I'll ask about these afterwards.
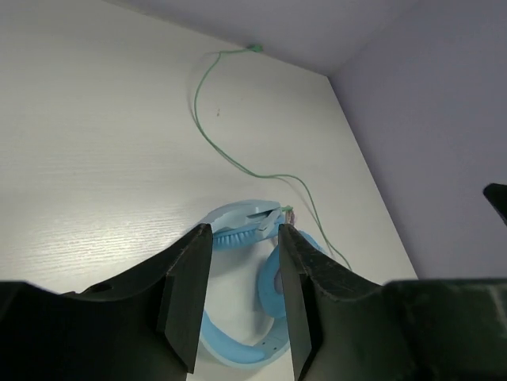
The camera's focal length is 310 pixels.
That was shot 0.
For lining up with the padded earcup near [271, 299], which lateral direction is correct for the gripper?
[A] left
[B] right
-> [B]
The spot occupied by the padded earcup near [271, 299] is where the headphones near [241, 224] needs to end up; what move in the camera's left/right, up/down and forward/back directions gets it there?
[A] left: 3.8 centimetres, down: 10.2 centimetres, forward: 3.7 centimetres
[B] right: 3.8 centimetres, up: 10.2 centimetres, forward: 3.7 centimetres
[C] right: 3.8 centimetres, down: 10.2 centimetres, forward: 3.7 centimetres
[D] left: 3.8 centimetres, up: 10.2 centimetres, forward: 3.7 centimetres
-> [C]
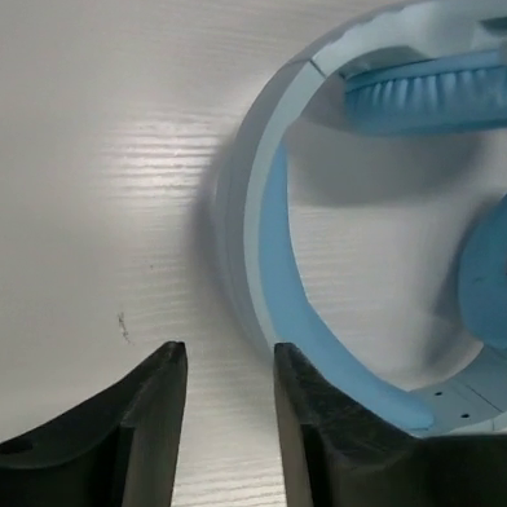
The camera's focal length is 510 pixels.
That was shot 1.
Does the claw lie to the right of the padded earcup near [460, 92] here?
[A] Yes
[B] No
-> [B]
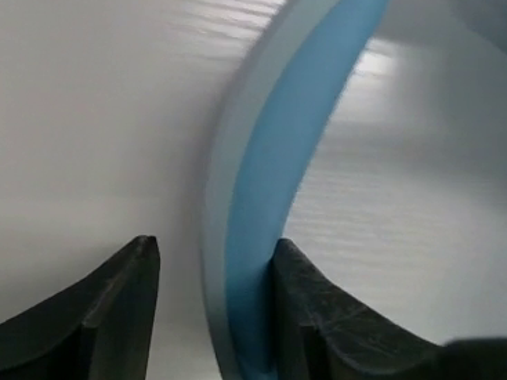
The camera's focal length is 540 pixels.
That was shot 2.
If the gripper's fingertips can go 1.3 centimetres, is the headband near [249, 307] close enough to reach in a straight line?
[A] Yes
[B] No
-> [B]
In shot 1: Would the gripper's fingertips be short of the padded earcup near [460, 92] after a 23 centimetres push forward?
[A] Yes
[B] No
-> [B]
